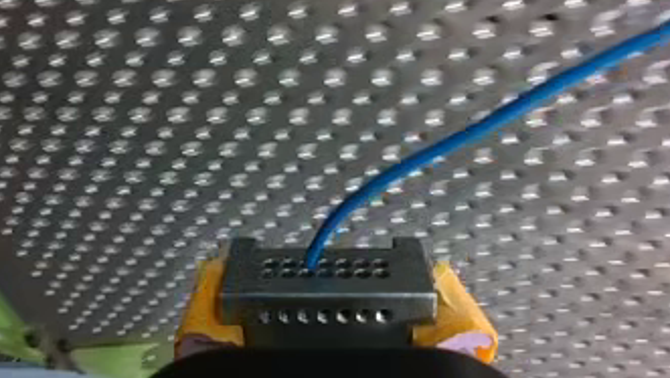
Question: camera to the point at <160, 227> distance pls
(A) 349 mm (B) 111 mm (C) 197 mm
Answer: A

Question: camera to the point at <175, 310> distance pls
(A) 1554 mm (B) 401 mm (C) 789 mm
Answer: B

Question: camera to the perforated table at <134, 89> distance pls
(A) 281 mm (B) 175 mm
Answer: A

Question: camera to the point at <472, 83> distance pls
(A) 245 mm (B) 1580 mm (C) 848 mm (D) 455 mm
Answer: A

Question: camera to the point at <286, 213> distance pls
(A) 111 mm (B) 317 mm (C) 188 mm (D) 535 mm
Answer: B

